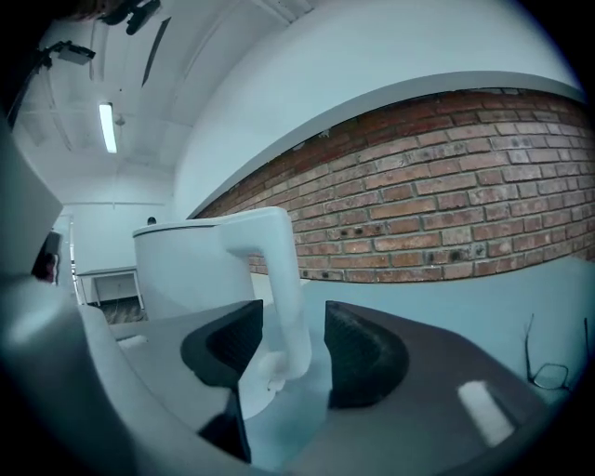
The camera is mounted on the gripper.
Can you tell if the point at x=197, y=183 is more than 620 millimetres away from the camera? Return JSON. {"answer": true}
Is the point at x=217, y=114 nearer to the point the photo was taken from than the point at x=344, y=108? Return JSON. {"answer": false}
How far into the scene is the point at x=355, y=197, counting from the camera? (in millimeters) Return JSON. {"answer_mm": 518}
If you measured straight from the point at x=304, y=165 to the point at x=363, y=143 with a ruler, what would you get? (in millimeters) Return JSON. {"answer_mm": 290}
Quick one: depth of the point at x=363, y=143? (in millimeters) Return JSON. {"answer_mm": 480}
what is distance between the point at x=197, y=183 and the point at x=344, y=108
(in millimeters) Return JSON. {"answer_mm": 1562}
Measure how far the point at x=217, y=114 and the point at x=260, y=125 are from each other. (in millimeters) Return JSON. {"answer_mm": 976}
